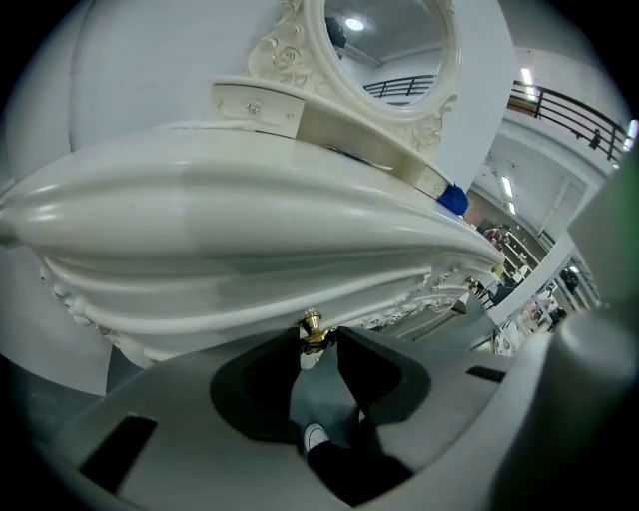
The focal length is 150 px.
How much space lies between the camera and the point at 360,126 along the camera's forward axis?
27.6 centimetres

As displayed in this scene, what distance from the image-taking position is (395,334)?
690 millimetres

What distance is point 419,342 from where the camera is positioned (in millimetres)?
882

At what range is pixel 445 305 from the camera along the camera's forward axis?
34.1 cm

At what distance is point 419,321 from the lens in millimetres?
566

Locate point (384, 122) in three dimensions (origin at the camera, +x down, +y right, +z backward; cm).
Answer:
(-39.1, 19.6, -33.3)

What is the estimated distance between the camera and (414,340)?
86.7cm

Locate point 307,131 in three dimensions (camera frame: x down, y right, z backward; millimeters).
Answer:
(-301, -26, -303)

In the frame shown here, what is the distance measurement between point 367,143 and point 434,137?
318mm

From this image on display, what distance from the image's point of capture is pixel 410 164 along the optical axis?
0.379m

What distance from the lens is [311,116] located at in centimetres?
25.5

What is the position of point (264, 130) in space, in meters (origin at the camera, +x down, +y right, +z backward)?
(-0.226, -0.096, -0.216)

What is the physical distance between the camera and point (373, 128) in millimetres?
261

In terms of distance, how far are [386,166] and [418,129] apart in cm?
18.8
